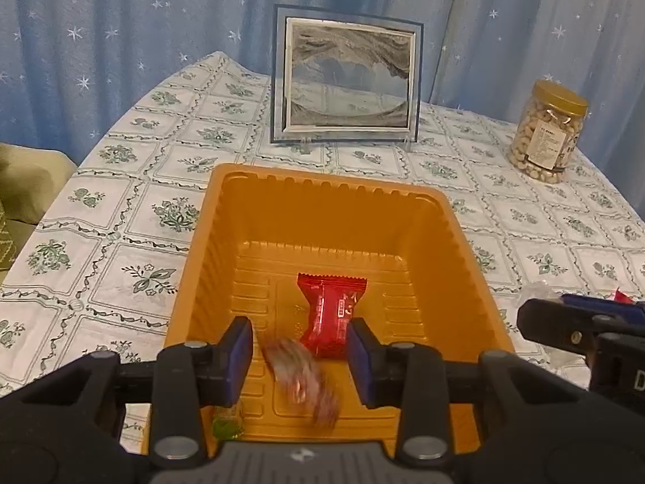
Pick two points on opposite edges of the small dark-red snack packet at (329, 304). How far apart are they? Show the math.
Physical size ≈ 5.8 cm
Endpoints: (326, 357), (332, 276)
Apparent size = √((332 − 326)² + (357 − 276)²) = 81 px
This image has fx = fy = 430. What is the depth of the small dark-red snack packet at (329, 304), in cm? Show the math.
Distance = focal length × physical size / apparent size = 430 × 5.8 / 81 = 30.8 cm
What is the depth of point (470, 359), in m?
0.26
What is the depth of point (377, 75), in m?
0.53
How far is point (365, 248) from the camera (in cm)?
39.1
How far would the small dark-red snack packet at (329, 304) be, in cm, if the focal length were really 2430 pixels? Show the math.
Distance = focal length × physical size / apparent size = 2430 × 5.8 / 81 = 174.0 cm
